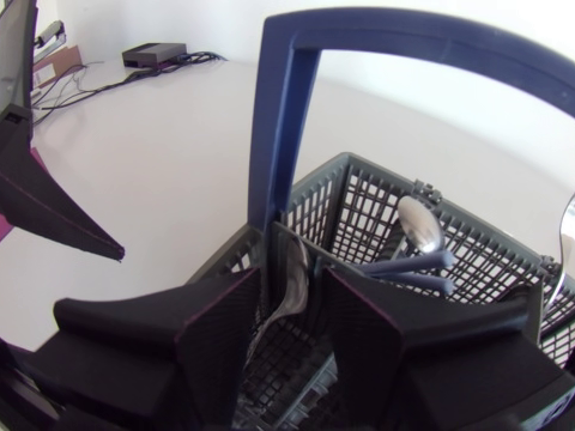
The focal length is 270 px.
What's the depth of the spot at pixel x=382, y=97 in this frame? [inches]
Approx. 20.8 in.
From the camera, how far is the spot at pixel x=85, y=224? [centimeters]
Approx. 9.5 cm.
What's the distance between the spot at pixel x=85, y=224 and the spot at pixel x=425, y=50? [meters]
Approx. 0.132 m.
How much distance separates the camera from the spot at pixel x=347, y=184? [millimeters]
Approx. 170 mm.
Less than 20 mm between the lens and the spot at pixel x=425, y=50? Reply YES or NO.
NO.
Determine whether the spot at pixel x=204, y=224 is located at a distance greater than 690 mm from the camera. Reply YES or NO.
NO.
